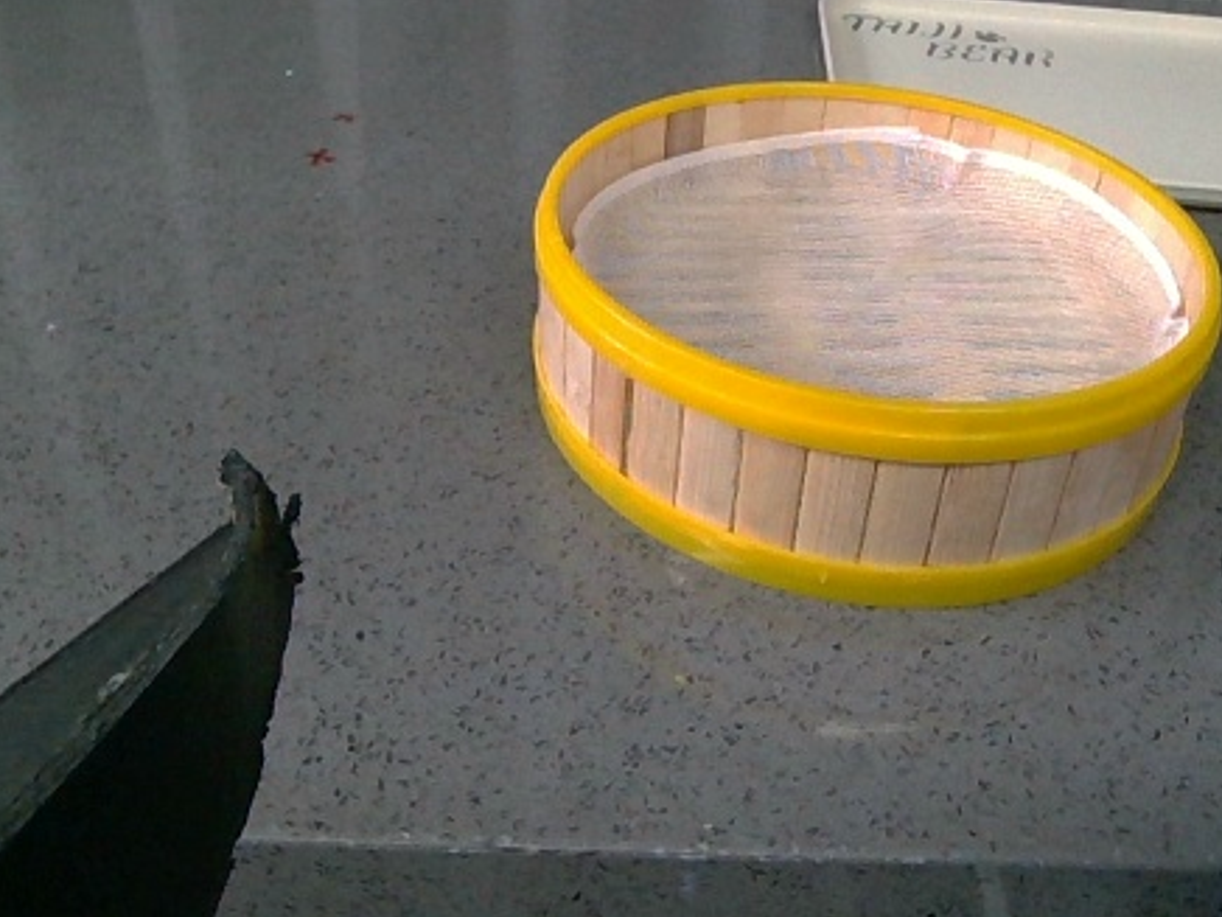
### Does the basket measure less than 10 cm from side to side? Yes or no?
No

